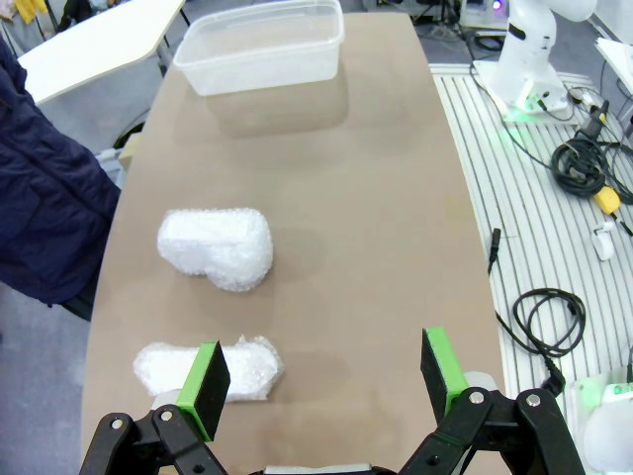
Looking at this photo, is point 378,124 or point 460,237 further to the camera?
point 378,124

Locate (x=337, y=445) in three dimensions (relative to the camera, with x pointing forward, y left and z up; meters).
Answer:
(0.381, -0.021, -0.241)

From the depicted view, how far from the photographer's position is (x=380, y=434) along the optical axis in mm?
383

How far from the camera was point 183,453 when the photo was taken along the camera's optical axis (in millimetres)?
75

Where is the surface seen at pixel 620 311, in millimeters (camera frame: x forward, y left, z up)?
(521, -591, -134)

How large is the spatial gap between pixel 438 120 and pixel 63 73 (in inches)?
46.35

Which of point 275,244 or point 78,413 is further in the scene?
point 78,413

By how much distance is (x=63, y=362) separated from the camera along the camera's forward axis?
1.433 metres

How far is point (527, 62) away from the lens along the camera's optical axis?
2.101 feet

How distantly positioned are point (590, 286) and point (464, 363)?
37.8 centimetres

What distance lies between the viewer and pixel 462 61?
1.966 meters

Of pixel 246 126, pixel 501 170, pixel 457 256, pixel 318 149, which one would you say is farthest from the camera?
pixel 501 170

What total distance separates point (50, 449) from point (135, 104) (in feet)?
7.202

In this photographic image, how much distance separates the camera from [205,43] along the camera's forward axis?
69.6 centimetres

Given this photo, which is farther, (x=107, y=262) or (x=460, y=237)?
(x=107, y=262)

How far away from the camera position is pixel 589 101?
0.742 metres

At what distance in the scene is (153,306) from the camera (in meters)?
0.485

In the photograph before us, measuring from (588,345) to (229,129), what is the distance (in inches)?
30.48

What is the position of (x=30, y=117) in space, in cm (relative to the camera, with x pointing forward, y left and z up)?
(48.2, 54.0, 23.4)

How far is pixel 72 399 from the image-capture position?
4.396 feet

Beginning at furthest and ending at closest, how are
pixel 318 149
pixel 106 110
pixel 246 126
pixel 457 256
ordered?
pixel 106 110 → pixel 246 126 → pixel 318 149 → pixel 457 256

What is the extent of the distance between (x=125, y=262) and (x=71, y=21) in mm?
4521

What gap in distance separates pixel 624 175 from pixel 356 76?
702mm
